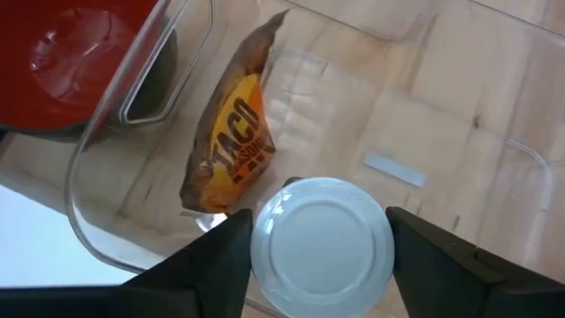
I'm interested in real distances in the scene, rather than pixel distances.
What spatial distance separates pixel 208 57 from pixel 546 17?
0.268 m

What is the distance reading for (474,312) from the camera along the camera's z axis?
59 millimetres

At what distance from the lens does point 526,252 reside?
0.204 m

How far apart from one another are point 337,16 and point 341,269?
211 mm

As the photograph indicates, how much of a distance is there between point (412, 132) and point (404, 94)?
0.096ft

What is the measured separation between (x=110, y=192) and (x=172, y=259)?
6.75 inches

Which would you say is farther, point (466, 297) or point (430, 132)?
point (430, 132)

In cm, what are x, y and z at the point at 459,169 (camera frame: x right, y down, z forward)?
(12.5, 0.7, 21.7)

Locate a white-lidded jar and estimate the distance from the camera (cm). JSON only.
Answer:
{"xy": [320, 245], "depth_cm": 9.2}

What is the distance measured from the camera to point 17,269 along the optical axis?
0.200m

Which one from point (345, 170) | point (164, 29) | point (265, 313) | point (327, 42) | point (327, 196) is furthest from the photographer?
point (327, 42)

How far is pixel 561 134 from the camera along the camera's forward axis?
0.223 metres

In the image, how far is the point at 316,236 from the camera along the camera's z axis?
0.093 m

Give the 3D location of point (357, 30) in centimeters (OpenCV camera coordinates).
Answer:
(5.7, -9.8, 24.1)

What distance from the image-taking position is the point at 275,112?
226 millimetres

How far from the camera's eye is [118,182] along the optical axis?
215mm

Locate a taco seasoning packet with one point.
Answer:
(232, 136)

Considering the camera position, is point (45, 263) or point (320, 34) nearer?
point (45, 263)

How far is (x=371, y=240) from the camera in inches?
3.61
